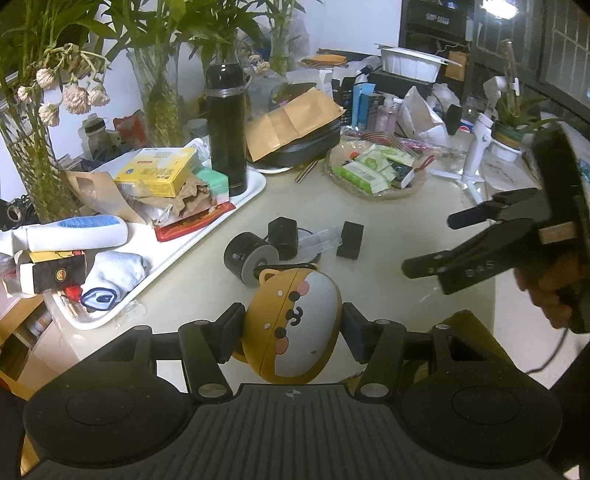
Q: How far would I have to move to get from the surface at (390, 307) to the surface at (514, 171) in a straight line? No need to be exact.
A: Approximately 1451 mm.
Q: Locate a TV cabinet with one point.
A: I can't tell, because I don't see any TV cabinet.
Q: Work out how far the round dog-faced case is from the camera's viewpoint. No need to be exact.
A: Approximately 126 mm.
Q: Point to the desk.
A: (387, 295)
